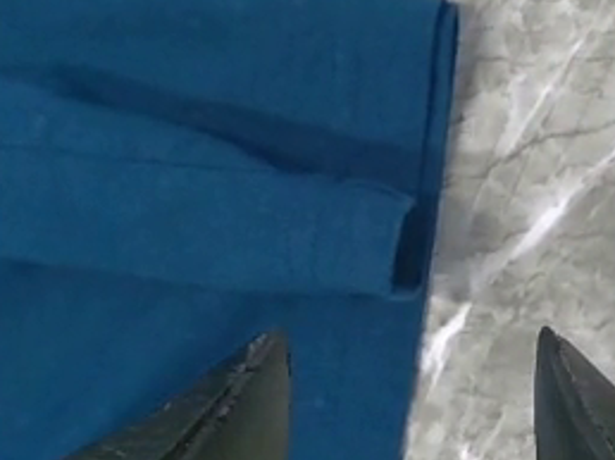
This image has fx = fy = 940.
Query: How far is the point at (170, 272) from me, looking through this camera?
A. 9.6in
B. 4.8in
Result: A
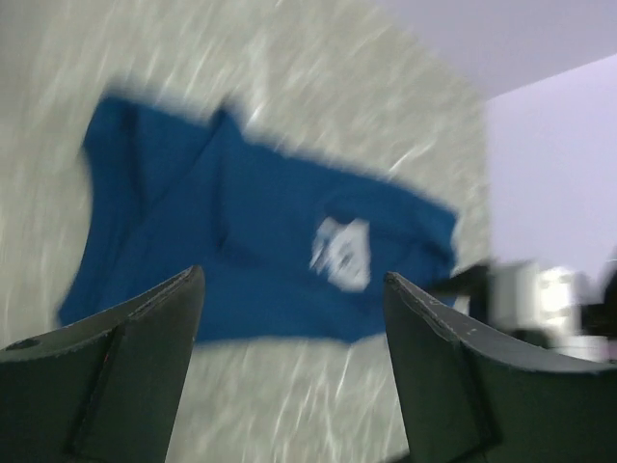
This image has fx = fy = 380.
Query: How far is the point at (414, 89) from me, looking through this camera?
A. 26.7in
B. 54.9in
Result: A
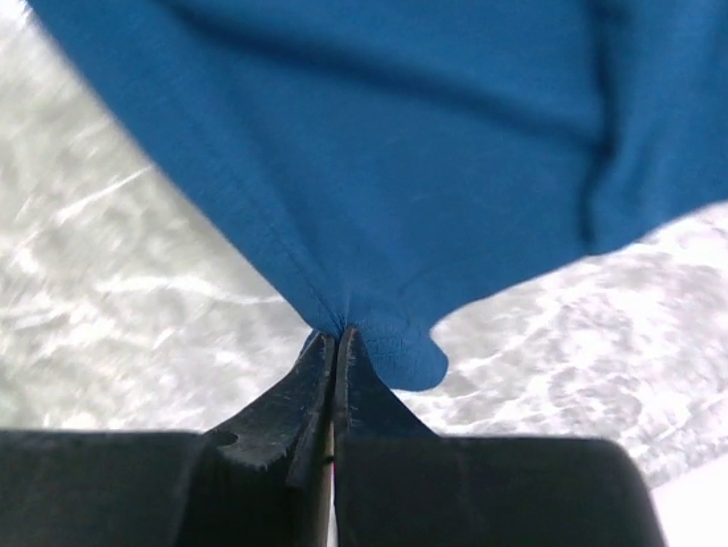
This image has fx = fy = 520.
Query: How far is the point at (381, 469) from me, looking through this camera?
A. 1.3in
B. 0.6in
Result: A
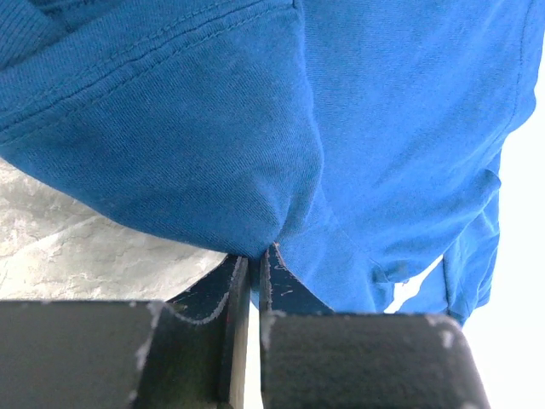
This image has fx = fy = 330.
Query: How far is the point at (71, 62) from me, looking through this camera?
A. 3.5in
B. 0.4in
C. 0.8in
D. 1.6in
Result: A
